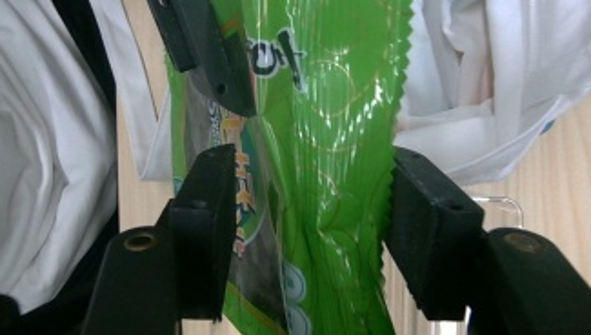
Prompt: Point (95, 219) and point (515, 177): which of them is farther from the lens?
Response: Point (95, 219) is the more distant one.

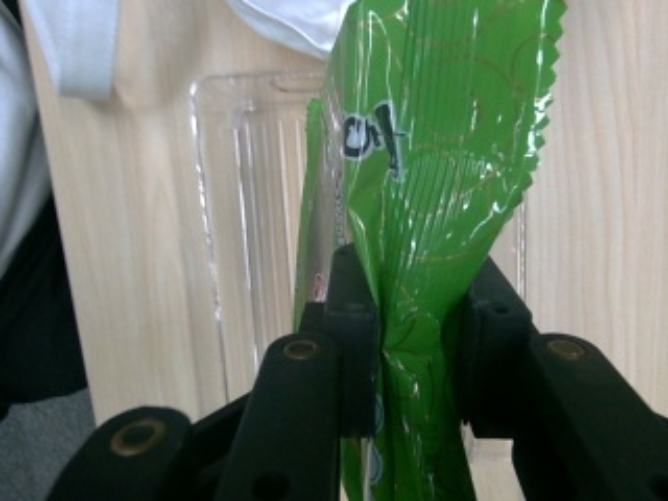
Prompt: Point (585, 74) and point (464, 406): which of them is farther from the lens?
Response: Point (585, 74) is the more distant one.

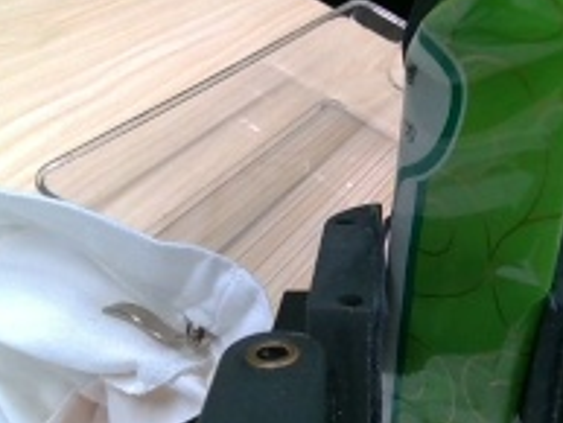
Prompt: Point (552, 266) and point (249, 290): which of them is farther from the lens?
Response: Point (249, 290) is the more distant one.

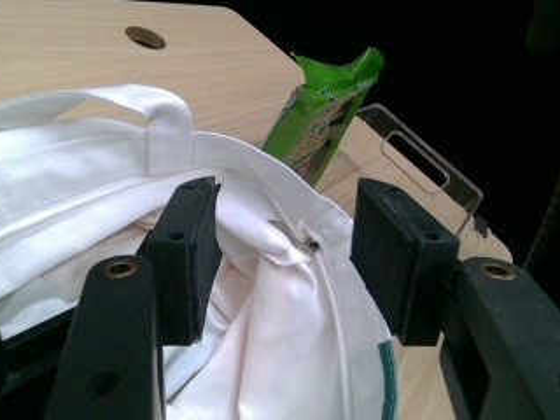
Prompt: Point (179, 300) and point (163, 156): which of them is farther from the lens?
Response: Point (163, 156) is the more distant one.

